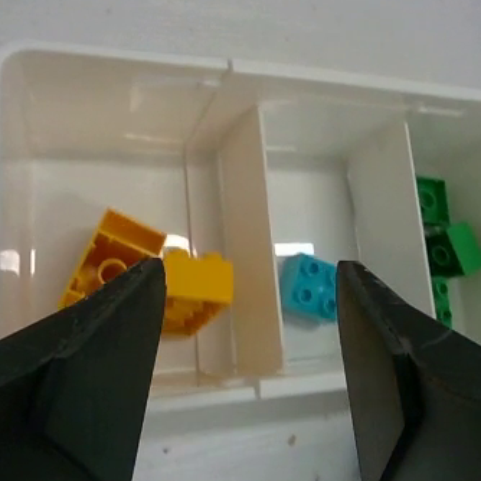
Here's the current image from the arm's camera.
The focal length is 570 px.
### In a left-right mirrored copy of the photo, which side of the yellow lego at x=200, y=285 is the green lego at x=454, y=252 on, right or left?
left

### If you flipped this picture across its vertical axis, on which side of the yellow lego at x=200, y=285 would the green lego at x=454, y=252 be: left or right?
left

